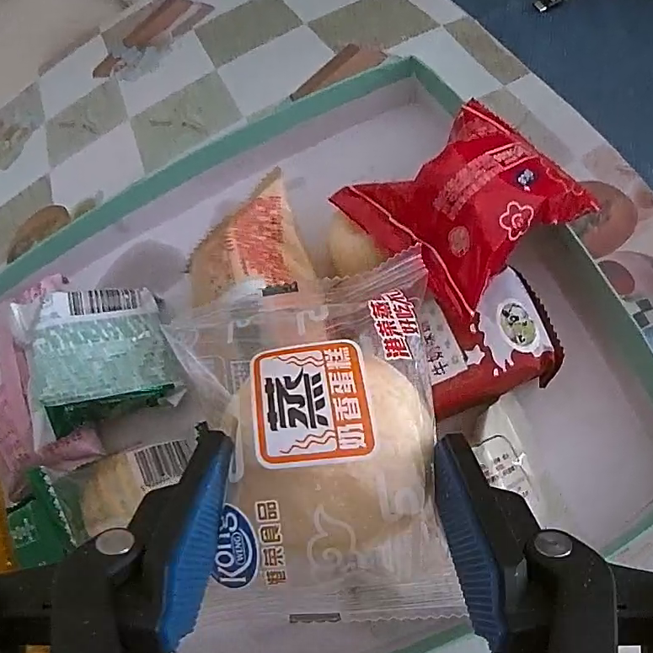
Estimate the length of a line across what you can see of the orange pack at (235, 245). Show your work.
True span: about 4.2 cm
Edges: (189, 262), (295, 225)
Span in pixels = sqrt((295 - 189)^2 + (262 - 225)^2) = 112 px
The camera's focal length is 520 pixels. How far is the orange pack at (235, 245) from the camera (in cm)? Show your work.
Distance from the camera = focal length * true span / span in pixels = 520 * 4.2 / 112 = 19.5 cm
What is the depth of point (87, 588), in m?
0.066
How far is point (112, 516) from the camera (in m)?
0.175
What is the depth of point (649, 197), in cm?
21.1
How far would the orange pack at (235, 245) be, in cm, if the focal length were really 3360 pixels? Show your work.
Distance from the camera = focal length * true span / span in pixels = 3360 * 4.2 / 112 = 126.0 cm
